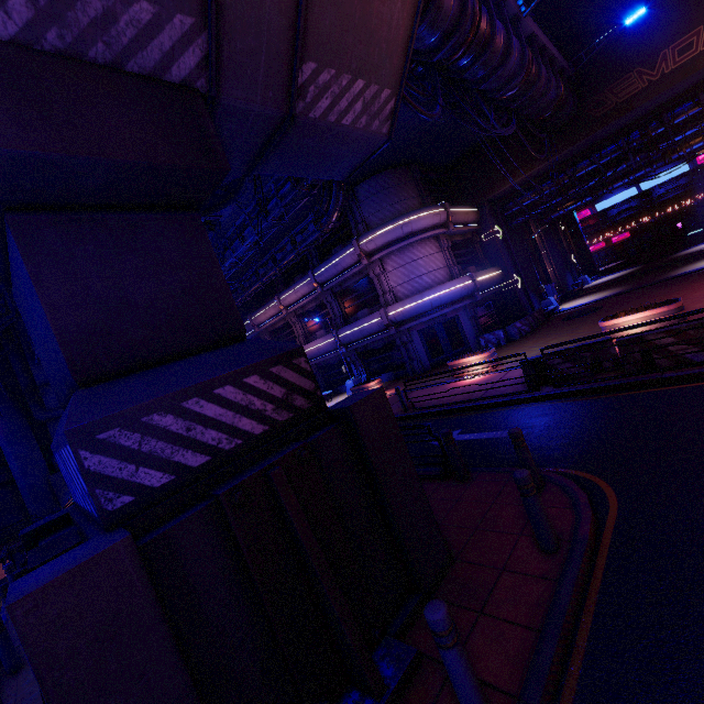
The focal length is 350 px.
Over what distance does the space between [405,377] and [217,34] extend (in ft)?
65.8

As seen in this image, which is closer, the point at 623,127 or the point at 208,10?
the point at 208,10

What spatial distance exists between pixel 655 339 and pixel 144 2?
11216mm

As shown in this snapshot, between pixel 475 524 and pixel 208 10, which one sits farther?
pixel 475 524

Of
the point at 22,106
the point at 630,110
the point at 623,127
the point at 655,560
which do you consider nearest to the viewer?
the point at 22,106

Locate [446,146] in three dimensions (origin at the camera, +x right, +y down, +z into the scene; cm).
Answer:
(592, -1292, 2217)

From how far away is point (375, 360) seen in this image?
83.1ft

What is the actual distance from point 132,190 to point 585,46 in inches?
1024

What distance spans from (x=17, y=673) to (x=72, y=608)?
7.43m

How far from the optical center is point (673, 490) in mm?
4988

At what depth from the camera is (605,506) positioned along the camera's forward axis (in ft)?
17.0

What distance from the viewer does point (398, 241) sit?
2114cm

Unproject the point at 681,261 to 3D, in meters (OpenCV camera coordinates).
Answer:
(24.19, -6.66, 25.84)

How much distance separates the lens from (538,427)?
340 inches

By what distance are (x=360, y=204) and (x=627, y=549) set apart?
70.4 ft

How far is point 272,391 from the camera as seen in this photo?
4.43 metres

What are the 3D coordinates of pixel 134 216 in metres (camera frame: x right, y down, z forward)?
(-2.62, -1.64, 4.25)

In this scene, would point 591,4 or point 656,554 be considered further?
point 591,4

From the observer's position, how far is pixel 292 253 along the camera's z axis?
22891 mm

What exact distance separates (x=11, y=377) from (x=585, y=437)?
32.6 metres

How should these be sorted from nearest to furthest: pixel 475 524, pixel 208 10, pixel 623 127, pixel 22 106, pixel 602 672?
pixel 602 672 < pixel 22 106 < pixel 208 10 < pixel 475 524 < pixel 623 127

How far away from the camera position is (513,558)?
15.3 ft

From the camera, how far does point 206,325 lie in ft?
14.8
